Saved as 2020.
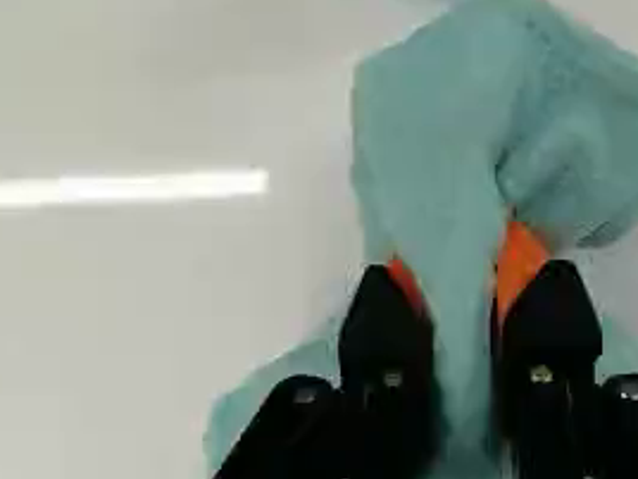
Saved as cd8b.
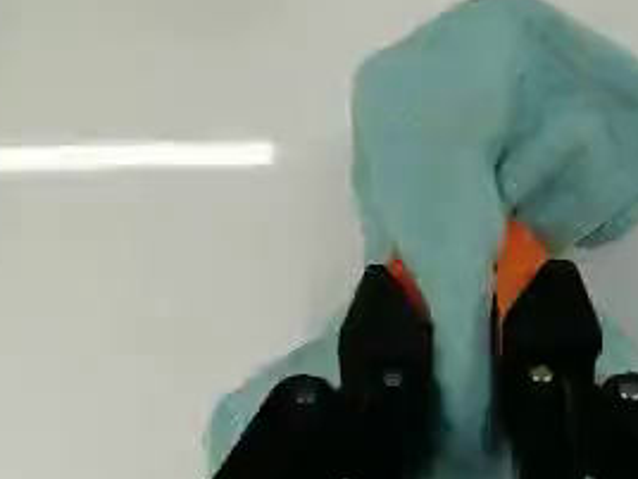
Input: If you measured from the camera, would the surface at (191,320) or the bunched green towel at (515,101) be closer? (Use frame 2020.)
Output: bunched green towel at (515,101)
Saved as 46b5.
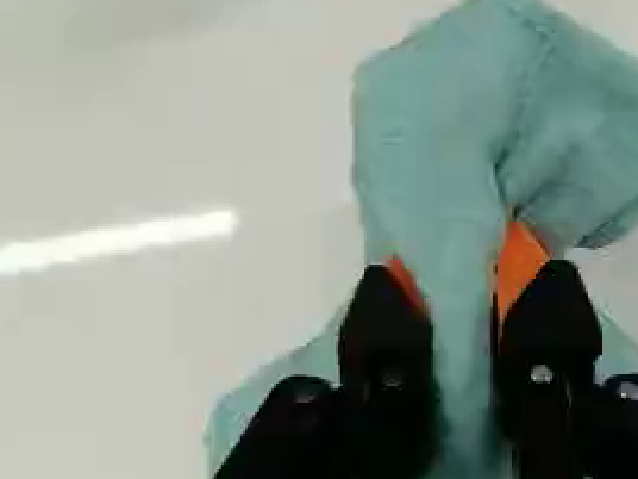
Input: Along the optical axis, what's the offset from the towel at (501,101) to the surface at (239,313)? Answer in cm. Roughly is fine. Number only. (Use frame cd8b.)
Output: 17
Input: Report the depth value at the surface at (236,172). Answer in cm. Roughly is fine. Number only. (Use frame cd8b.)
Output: 32
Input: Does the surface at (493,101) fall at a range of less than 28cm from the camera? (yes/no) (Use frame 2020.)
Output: Yes
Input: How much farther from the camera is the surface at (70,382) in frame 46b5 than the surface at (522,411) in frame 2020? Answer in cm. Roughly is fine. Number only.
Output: 25
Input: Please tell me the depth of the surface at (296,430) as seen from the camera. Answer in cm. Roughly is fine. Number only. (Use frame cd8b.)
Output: 13
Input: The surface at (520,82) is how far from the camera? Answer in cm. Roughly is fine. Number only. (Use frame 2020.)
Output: 14
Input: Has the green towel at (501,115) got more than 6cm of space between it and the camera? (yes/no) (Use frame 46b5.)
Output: Yes
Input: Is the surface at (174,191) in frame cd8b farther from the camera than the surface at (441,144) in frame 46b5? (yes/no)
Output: Yes
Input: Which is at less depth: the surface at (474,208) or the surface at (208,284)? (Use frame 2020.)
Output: surface at (474,208)
